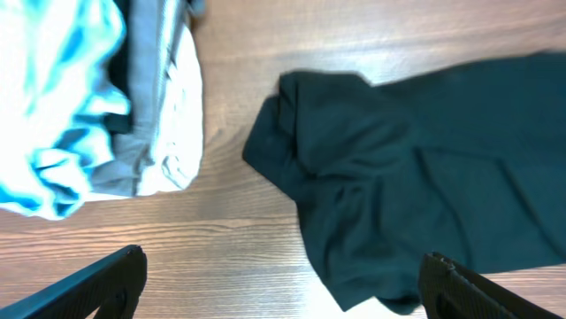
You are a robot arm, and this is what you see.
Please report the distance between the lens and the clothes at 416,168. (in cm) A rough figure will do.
37
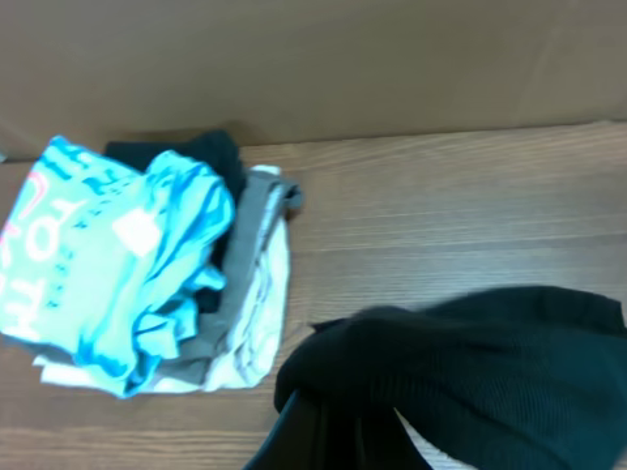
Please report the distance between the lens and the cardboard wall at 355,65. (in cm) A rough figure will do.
47
